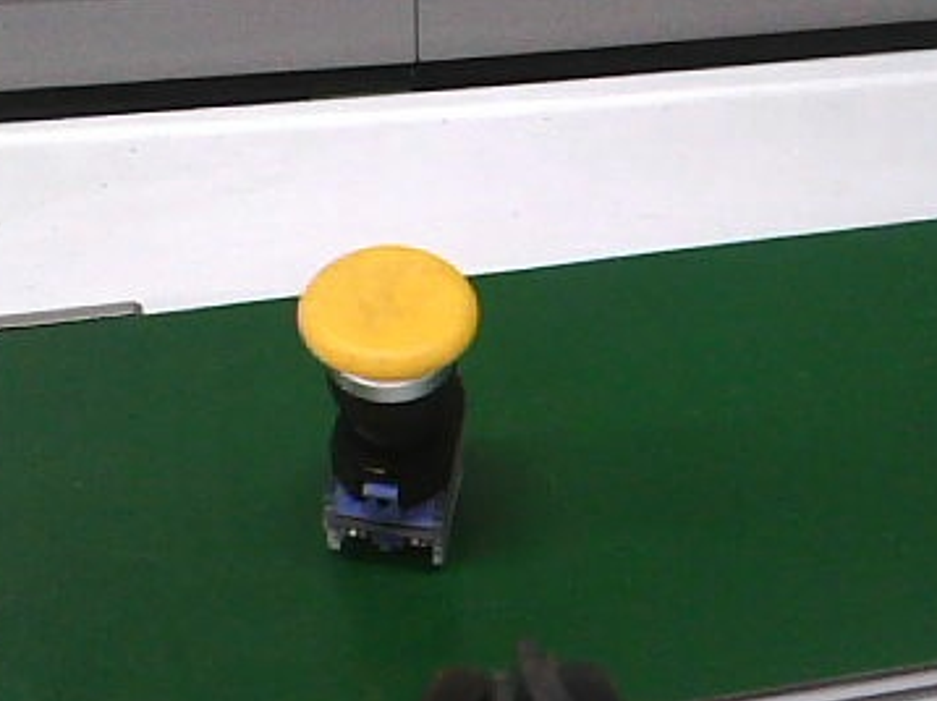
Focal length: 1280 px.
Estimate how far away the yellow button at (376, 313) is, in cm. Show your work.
Real size ≈ 3.6 cm
Endpoints: (299, 313), (477, 313)
Size in pixels = 477 - 299 = 178 px
Depth = focal length * real size / size in pixels = 1280 * 3.6 / 178 = 25.9 cm
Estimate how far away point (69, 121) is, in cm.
52.2
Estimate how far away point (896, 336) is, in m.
0.371
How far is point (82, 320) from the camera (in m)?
0.365
